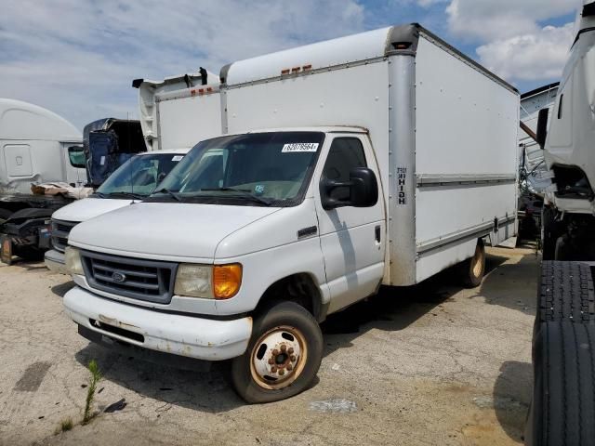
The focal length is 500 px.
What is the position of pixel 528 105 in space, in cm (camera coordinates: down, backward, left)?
(-300, -1273, -589)

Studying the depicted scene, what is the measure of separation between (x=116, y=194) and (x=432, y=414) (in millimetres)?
5122

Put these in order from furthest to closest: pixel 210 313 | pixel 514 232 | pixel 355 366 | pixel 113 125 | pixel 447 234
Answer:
pixel 113 125 > pixel 514 232 > pixel 447 234 > pixel 355 366 > pixel 210 313

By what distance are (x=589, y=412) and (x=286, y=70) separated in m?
4.42

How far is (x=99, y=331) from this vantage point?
12.6ft

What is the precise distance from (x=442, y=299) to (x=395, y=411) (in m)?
3.35

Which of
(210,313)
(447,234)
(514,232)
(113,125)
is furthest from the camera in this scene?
(113,125)

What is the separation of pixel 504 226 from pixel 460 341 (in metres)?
3.91

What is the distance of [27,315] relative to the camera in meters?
6.22

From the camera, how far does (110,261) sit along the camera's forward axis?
384 centimetres

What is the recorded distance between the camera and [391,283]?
5051mm

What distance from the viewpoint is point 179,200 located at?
4.38 metres

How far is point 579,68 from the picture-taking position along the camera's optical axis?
446cm

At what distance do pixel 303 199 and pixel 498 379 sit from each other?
7.40 ft

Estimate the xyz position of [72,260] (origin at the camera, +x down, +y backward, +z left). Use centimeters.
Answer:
(32, -425, 192)

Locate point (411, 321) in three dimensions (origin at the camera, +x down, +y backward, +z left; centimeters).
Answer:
(115, -577, -132)

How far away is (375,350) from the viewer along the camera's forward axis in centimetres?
486

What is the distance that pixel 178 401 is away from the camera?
12.7ft

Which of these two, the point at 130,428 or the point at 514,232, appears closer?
the point at 130,428

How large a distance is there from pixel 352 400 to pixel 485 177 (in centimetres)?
461

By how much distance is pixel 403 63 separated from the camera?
187 inches

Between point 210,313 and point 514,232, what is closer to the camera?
point 210,313

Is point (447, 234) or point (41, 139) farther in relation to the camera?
point (41, 139)
